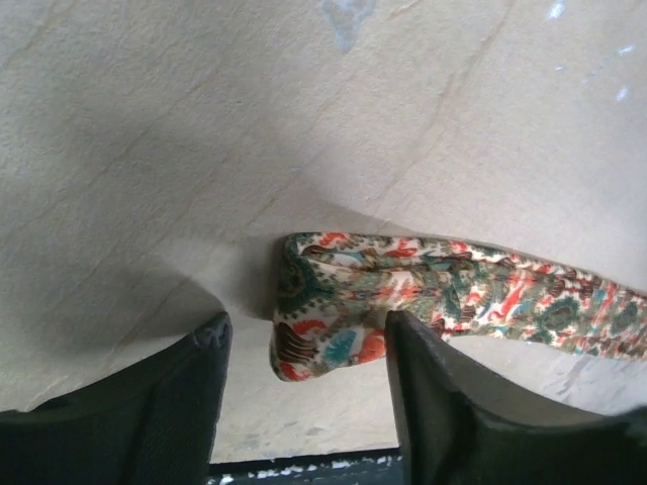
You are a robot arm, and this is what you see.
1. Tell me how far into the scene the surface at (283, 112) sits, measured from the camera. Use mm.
The surface at (283, 112) sits about 122 mm away.
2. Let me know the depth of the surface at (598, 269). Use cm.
28.1 cm.
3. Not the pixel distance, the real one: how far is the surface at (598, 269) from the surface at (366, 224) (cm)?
About 20.8 cm apart.
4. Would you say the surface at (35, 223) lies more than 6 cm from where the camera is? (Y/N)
Y
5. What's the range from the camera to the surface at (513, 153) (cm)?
Somewhere near 17.8 cm.
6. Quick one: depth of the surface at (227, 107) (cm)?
11.4 cm, roughly.
